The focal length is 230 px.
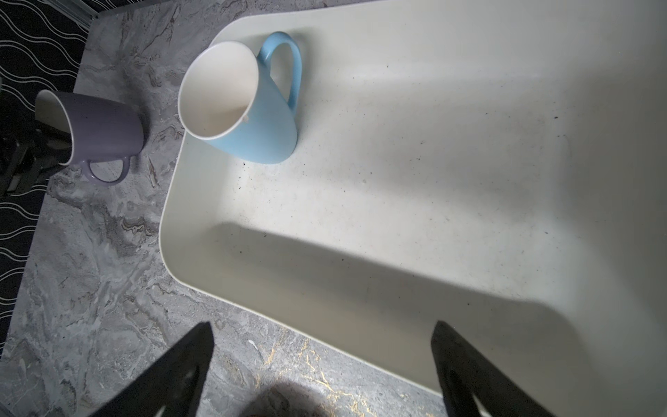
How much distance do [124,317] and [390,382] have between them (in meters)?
0.374

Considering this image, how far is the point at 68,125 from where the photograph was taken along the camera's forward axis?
31.6 cm

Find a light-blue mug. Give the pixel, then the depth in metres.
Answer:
[266, 122], 0.208 metres

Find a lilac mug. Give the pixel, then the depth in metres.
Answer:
(104,126), 0.327 metres

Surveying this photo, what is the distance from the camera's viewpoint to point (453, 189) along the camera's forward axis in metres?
0.219

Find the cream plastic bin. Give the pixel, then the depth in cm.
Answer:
(360, 188), 24.9 cm

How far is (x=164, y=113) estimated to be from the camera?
0.377 metres

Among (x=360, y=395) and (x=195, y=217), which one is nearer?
(x=360, y=395)

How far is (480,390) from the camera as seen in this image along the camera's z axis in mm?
69

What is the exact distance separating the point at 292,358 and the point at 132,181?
14.09 inches

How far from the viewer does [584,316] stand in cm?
17.3

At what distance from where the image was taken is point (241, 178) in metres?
0.305

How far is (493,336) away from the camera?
7.62 inches

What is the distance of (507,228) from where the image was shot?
201 millimetres

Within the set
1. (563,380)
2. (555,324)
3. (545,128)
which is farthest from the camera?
(545,128)

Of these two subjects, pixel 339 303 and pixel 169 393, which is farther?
pixel 339 303

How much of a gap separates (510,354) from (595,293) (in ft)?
0.249

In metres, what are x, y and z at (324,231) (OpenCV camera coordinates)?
(0.002, 0.030, 0.256)

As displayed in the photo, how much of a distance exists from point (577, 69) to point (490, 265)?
0.171 meters

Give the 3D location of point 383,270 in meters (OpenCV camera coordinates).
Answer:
(0.060, 0.062, 0.229)
